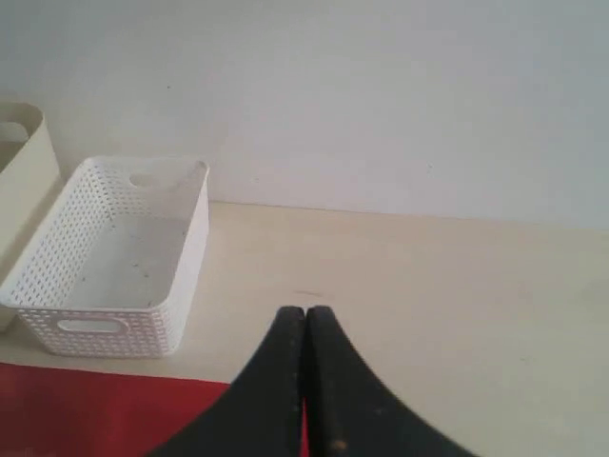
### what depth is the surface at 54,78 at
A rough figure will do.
I'd estimate 53 cm.

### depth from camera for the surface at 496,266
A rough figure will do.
55 cm from the camera.

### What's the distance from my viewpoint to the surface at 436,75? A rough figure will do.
The surface at 436,75 sits about 48 cm away.

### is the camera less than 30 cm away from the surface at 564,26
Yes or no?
no

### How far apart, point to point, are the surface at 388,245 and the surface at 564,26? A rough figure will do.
Just about 29 cm.

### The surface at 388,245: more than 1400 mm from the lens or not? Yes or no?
no

